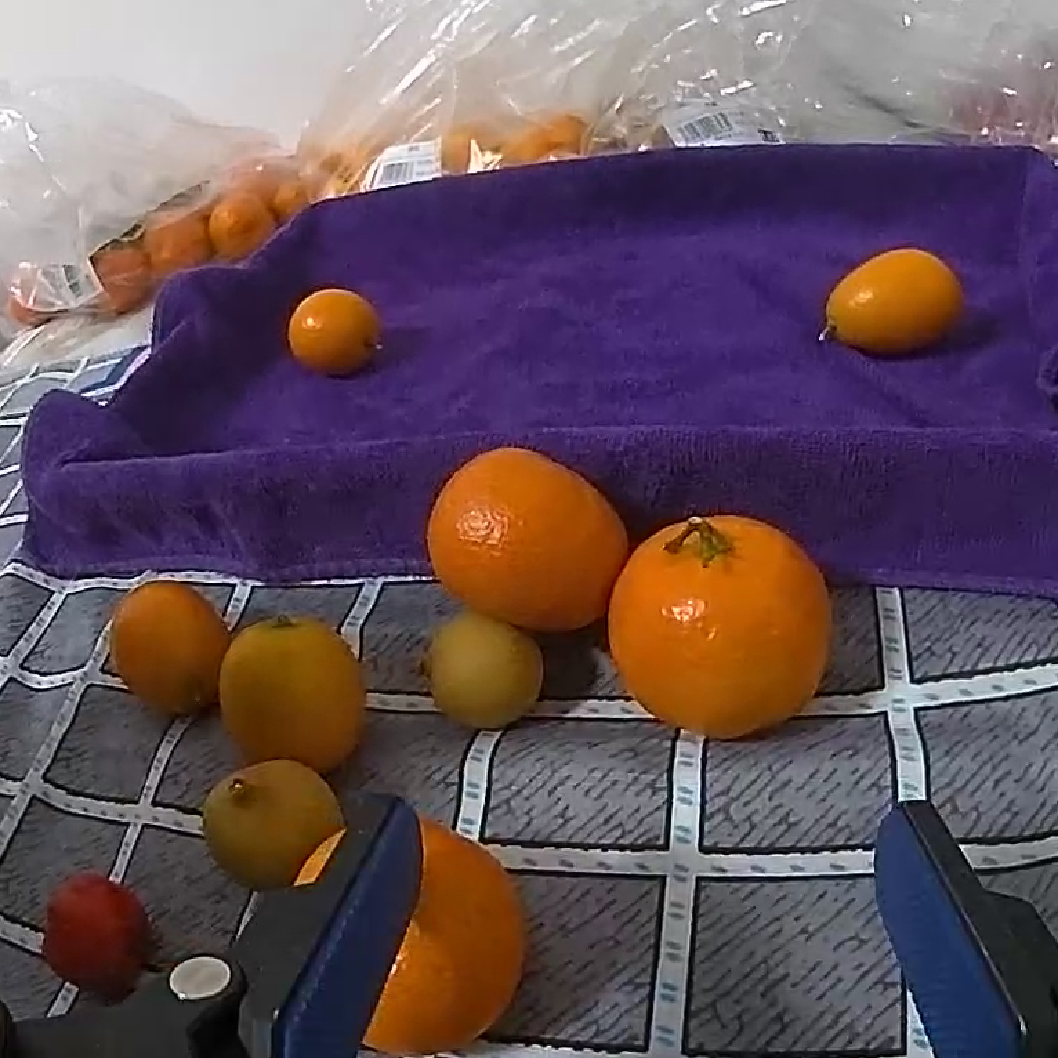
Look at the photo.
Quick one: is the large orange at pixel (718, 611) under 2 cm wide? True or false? False.
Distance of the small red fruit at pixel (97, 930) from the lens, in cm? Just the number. 13.3
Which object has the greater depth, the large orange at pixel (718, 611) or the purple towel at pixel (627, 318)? purple towel
